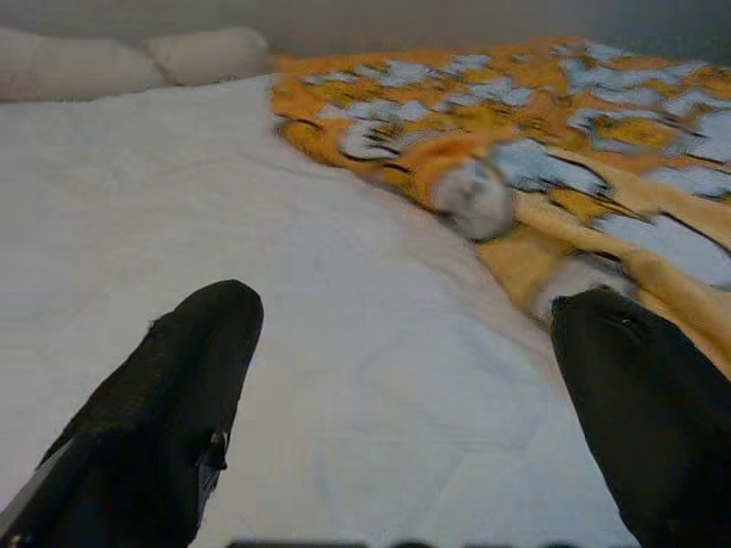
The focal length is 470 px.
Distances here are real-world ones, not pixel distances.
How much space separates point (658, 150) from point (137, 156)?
2.512 ft

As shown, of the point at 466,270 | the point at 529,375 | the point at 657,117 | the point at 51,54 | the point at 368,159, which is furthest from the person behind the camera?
the point at 51,54

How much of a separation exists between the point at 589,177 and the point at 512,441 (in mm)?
322

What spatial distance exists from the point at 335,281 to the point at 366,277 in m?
0.029

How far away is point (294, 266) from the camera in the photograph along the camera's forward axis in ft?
1.527

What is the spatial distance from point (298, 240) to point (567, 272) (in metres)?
0.275

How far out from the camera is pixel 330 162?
66.4cm

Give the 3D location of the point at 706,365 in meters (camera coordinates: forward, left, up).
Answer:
(0.068, -0.049, -0.013)

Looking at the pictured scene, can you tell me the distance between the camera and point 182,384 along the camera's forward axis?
2.60 inches

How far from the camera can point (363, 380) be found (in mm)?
345

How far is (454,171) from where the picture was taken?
17.86 inches

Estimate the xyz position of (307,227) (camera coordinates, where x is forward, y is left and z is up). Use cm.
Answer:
(52.6, 6.9, 5.4)

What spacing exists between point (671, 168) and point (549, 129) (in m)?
0.185

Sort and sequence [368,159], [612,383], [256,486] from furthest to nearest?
[368,159], [256,486], [612,383]

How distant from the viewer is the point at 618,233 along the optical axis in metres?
0.411

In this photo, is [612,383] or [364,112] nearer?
[612,383]

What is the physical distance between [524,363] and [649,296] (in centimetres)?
9.5

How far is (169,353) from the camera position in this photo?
0.228 ft

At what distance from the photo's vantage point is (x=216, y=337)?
79 mm

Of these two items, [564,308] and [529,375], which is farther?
[529,375]

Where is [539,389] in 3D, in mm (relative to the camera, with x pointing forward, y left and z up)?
(326, -119, -80)

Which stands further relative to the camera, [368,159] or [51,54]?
[51,54]

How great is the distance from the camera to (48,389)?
1.167ft
